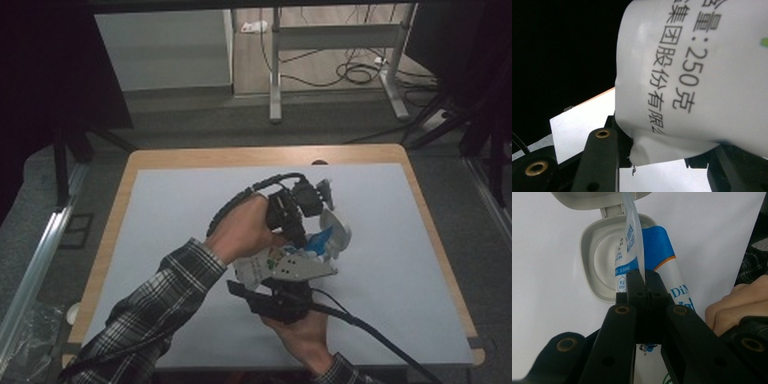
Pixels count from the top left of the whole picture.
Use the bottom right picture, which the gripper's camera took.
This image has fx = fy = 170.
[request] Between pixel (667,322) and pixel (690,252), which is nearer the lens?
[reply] pixel (667,322)
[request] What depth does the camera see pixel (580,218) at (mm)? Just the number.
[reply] 238
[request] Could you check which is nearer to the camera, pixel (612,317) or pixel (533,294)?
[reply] pixel (612,317)
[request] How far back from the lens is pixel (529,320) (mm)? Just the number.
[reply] 239
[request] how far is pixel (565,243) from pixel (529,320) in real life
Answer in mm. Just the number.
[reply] 122
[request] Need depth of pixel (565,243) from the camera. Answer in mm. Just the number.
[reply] 238
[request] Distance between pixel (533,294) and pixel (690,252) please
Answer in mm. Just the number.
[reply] 237
